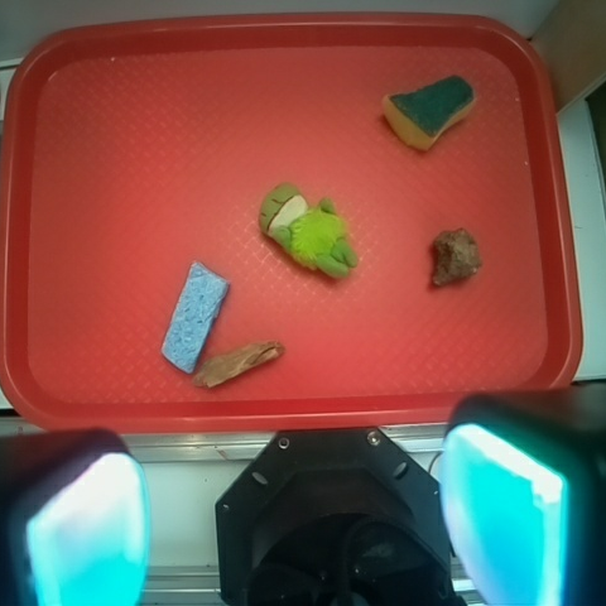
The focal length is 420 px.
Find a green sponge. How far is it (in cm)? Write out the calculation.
Pixel: (432, 110)
Endpoints: (395, 134), (458, 76)
Size in pixels = sqrt((458 - 395)^2 + (134 - 76)^2) = 86 px
Actual size ≈ 5.7 cm
Depth = focal length * actual size / size in pixels = 420 * 5.7 / 86 = 27.8 cm
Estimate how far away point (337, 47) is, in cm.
31.3
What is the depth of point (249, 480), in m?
0.26
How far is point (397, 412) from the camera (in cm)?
27.7
